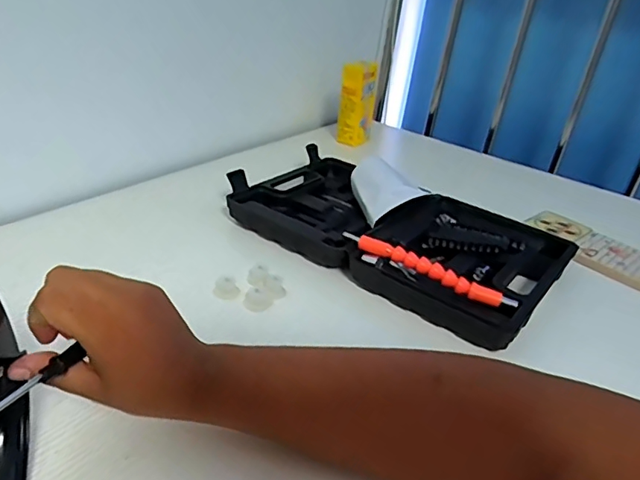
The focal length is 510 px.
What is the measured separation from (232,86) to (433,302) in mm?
761

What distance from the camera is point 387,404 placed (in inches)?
11.62

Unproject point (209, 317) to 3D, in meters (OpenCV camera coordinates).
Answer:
(-0.125, 0.088, 0.567)

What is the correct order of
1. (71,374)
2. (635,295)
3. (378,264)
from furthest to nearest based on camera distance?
1. (635,295)
2. (378,264)
3. (71,374)

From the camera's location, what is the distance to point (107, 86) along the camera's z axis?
1.098m

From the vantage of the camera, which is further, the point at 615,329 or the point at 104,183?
the point at 104,183

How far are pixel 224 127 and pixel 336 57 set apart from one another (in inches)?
10.73

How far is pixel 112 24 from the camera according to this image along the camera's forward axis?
3.584 feet

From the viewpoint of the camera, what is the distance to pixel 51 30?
108.6 cm

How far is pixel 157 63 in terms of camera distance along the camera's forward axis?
3.558ft

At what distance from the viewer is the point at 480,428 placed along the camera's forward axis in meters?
0.282

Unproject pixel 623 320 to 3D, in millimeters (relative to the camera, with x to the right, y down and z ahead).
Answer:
(332, 89, 581)

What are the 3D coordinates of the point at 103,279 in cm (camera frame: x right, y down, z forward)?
(-13.1, 2.4, 30.0)

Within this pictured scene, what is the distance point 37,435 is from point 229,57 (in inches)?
34.66

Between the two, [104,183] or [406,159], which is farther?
[104,183]

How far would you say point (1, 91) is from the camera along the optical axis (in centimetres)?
105.8

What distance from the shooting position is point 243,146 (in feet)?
3.565

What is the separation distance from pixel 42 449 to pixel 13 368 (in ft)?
0.232

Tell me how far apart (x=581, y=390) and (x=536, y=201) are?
659 mm

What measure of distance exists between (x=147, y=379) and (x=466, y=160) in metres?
0.752

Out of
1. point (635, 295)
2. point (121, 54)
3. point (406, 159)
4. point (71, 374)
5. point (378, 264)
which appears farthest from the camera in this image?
point (121, 54)

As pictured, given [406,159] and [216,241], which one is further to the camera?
[406,159]

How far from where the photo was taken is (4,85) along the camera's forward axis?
1.058 meters
